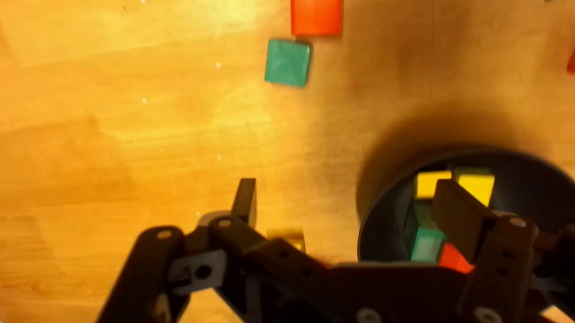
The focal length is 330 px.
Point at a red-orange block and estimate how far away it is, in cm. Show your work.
Location: (316, 17)
Edge pixels: (290, 18), (342, 18)
Apparent span = 342 - 290 = 52 px
True span ≈ 3.8 cm
Distance = focal length · true span / apparent span = 330 · 3.8 / 52 = 24.1 cm
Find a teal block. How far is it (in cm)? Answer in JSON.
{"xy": [426, 246], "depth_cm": 28.7}
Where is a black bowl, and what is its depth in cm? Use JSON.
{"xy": [534, 179], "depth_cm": 26.5}
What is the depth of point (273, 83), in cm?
29.4
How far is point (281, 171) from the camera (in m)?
0.327
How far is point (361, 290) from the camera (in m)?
0.076
